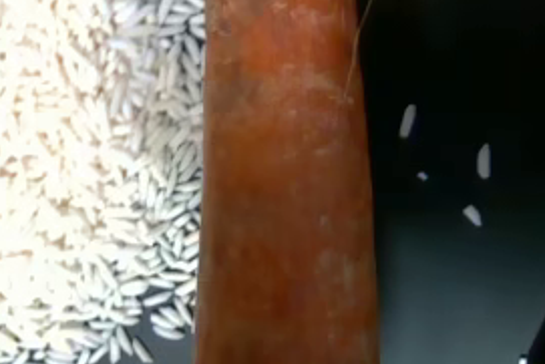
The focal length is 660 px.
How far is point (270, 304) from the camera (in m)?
0.084
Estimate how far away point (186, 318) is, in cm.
13.9
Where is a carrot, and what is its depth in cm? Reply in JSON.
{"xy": [288, 338], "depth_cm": 8.3}
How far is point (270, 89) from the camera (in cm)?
9.1
